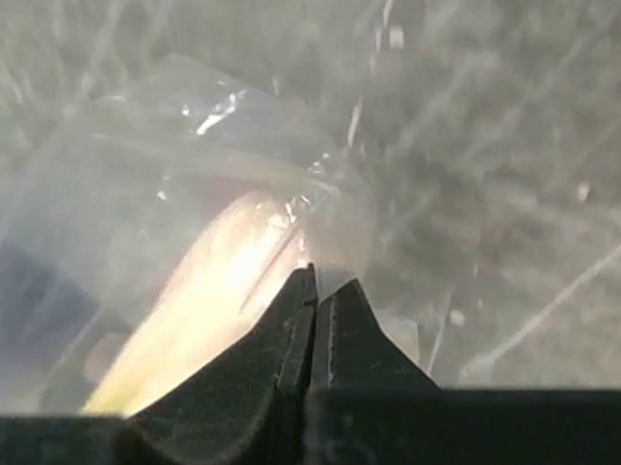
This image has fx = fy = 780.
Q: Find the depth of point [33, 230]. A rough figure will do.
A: Around 53 centimeters.
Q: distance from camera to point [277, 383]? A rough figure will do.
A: I'd say 9 centimeters.
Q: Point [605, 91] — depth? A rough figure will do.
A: Estimated at 32 centimeters.
